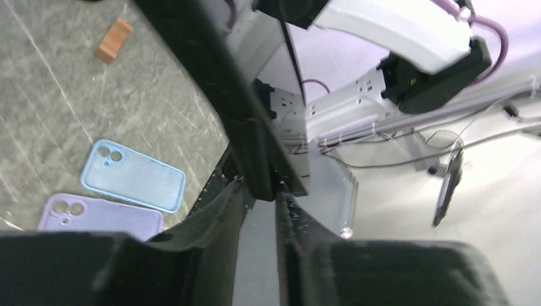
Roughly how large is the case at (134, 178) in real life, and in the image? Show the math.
Physical size: about 15.3 cm
Edge pixels: (87, 160), (181, 196)
Apparent size = sqrt((181 - 87)^2 + (196 - 160)^2) = 101 px
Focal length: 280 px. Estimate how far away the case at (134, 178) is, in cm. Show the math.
Distance = focal length * physical size / apparent size = 280 * 15.3 / 101 = 42.4 cm
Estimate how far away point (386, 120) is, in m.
0.803
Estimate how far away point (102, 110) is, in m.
0.412
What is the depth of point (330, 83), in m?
0.784
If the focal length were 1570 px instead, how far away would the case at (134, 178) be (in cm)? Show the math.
Distance = focal length * physical size / apparent size = 1570 * 15.3 / 101 = 237.8 cm
